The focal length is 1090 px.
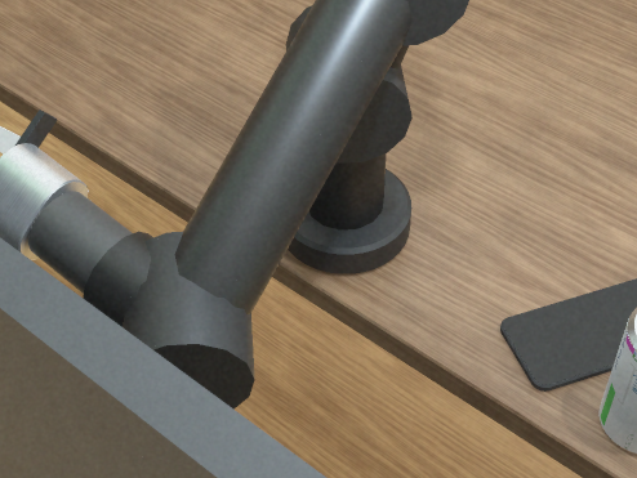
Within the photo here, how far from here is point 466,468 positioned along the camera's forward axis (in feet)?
5.262

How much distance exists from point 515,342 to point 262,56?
45.9cm

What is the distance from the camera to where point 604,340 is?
0.930 metres

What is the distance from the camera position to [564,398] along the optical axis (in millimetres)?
902

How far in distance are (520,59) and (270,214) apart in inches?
20.91

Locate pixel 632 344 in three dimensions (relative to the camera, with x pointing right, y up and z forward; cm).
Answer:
(22.6, -7.6, 79.3)

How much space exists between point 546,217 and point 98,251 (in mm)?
452

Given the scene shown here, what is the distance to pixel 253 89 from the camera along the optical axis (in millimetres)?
1164

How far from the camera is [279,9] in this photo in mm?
1259

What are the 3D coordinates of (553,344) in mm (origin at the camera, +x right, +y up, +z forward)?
(199, -89, 928)

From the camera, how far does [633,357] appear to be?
2.612 feet

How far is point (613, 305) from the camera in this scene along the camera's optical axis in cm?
95.5

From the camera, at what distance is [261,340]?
69.26 inches

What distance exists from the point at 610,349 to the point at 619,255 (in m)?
0.116

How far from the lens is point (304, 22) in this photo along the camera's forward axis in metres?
0.795

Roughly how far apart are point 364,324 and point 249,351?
224mm

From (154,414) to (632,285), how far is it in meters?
0.722

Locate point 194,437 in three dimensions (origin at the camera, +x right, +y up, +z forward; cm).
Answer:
(-3.7, -5.8, 32.1)
